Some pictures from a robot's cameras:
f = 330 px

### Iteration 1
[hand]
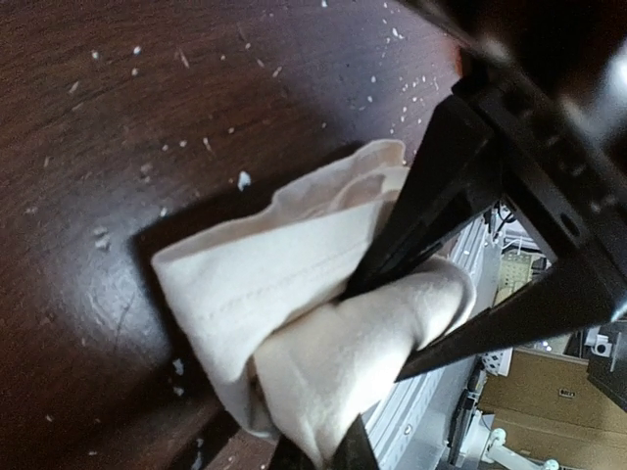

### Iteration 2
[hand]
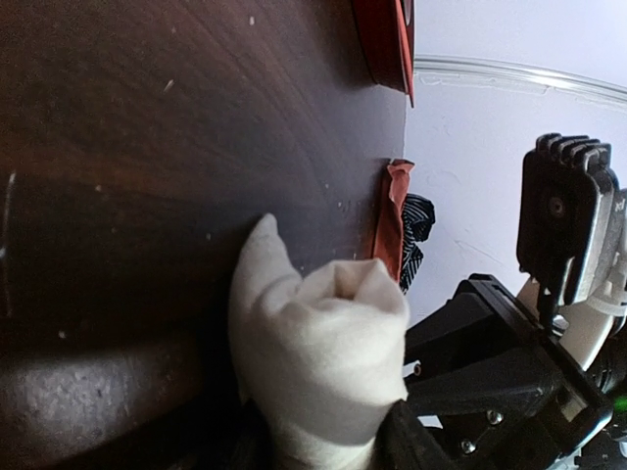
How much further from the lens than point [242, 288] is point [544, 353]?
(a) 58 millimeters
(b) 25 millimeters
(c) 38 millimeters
(b) 25 millimeters
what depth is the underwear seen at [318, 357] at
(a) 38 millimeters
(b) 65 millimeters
(b) 65 millimeters
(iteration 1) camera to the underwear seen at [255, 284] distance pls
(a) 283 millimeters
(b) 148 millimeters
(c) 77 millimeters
(c) 77 millimeters
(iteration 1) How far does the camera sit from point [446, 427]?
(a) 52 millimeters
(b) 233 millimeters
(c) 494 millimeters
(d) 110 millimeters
(c) 494 millimeters
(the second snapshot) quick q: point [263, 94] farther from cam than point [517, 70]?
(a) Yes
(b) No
(b) No
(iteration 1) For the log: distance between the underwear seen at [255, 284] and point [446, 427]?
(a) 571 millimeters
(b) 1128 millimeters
(a) 571 millimeters
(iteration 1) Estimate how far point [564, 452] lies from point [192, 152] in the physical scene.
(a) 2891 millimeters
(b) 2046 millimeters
(a) 2891 millimeters
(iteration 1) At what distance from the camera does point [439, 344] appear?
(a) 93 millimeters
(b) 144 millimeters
(a) 93 millimeters
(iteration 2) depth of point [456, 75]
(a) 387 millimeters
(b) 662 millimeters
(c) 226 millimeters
(b) 662 millimeters
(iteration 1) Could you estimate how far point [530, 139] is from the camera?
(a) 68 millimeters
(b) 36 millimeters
(a) 68 millimeters
